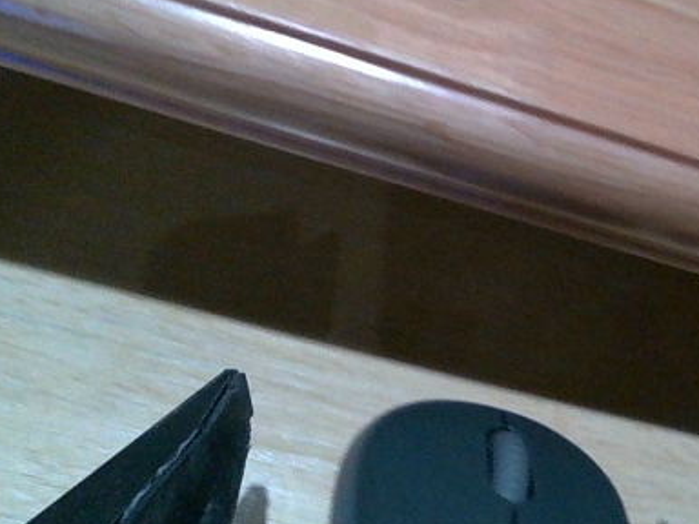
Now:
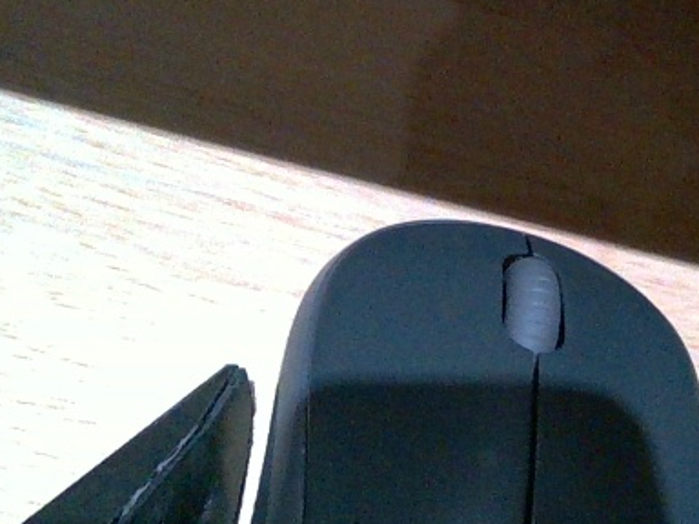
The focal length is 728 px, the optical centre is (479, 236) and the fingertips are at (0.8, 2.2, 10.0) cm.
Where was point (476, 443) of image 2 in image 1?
out of view
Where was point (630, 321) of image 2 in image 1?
[581, 477]
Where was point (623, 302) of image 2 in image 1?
[575, 463]
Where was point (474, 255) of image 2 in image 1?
[465, 430]
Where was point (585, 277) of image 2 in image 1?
[547, 444]
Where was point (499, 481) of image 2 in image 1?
out of view
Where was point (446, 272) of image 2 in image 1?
[448, 443]
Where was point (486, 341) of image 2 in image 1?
[479, 495]
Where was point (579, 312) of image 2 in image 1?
[544, 471]
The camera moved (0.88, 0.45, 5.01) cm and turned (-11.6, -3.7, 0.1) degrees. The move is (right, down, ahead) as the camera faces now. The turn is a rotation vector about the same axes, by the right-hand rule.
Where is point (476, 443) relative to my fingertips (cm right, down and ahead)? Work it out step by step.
Match in image 1: out of view, so can't triangulate
Depth by eye ≈ 8.5 cm
Right of the camera = (x - centre x) * depth / focal length = (476 - 479) * 8.5 / 728 = 0.0 cm
Down from the camera = (y - centre y) * depth / focal length = (443 - 236) * 8.5 / 728 = 2.4 cm
Offset = (right, down, depth) - fingertips = (0.0, 2.4, 8.5) - (0.8, 2.2, 10.0) = (-0.8, 0.2, -1.5) cm
Would closing now pinch that exact spot? yes
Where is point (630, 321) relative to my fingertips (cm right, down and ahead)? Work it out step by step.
Match in image 1: (581, 477)
Lens distortion: small
Without the rotation = (581, 477) rotated by (11.6, 3.7, -0.1) degrees = (624, 323)
Disparity in x = 624 - 630 = -6 px, too small to triangulate
Depth by eye ≈ 10.4 cm
Right of the camera = (x - centre x) * depth / focal length = (630 - 479) * 10.4 / 728 = 2.2 cm
Down from the camera = (y - centre y) * depth / focal length = (321 - 236) * 10.4 / 728 = 1.2 cm
Offset = (right, down, depth) - fingertips = (2.2, 1.2, 10.4) - (0.8, 2.2, 10.0) = (1.4, -1.0, 0.4) cm
Would closing now pinch that exact spot? maybe
